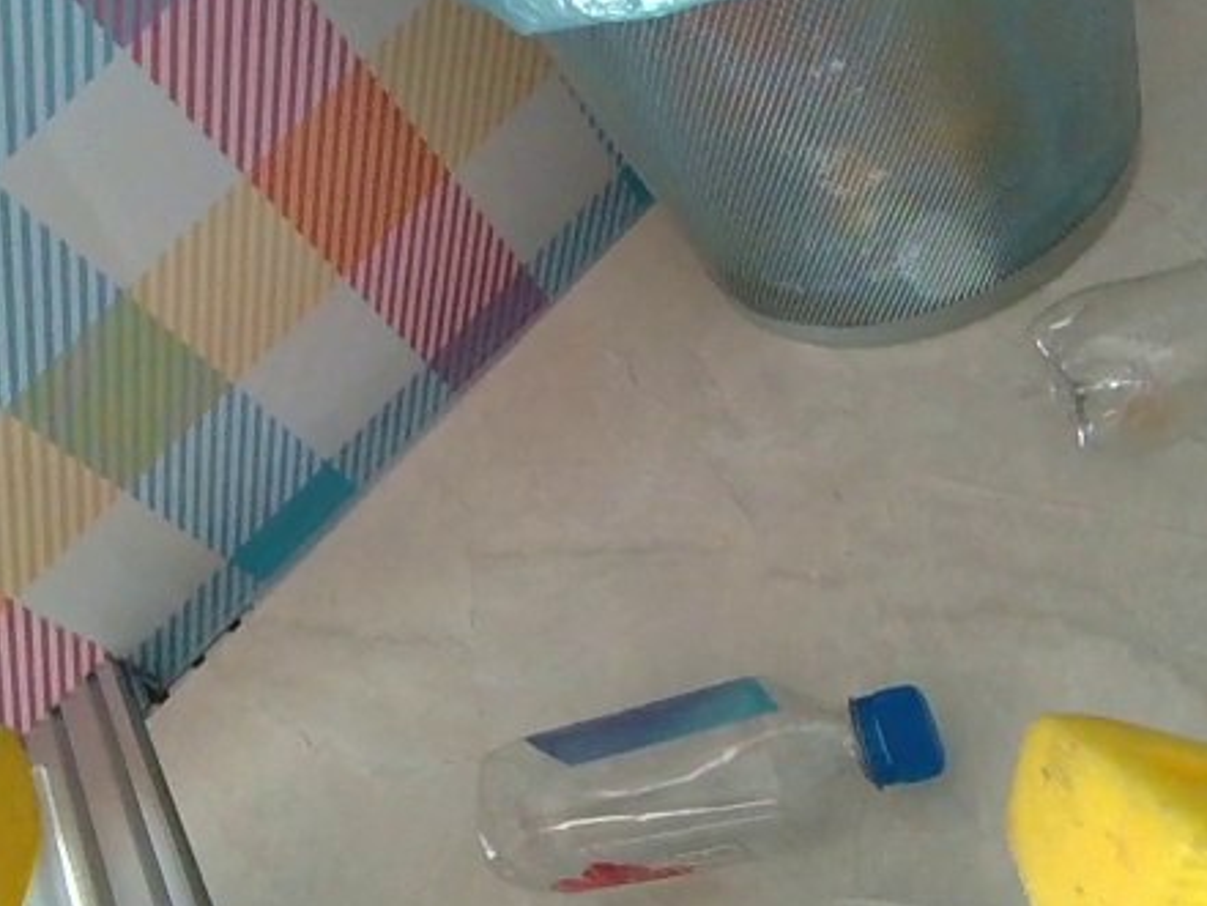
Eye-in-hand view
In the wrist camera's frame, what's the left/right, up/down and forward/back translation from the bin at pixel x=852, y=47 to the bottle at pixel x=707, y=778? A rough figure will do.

Left 0.04 m, then down 0.25 m, then forward 0.02 m

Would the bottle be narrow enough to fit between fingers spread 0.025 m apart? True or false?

False

